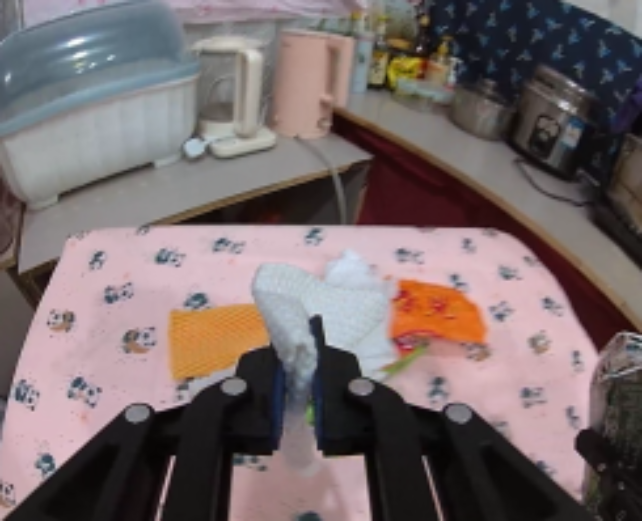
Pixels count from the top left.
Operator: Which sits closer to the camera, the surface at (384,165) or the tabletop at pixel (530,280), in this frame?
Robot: tabletop at pixel (530,280)
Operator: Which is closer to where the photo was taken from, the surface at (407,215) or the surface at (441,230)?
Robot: surface at (441,230)
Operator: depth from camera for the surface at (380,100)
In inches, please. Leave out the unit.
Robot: 32.1
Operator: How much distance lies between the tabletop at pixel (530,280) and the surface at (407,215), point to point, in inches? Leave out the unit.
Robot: 16.2
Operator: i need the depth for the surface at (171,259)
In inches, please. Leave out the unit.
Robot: 13.1
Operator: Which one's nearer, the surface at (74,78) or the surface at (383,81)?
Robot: surface at (74,78)
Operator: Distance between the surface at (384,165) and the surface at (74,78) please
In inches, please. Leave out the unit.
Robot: 26.8
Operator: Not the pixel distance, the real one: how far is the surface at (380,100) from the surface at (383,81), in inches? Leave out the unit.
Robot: 4.7
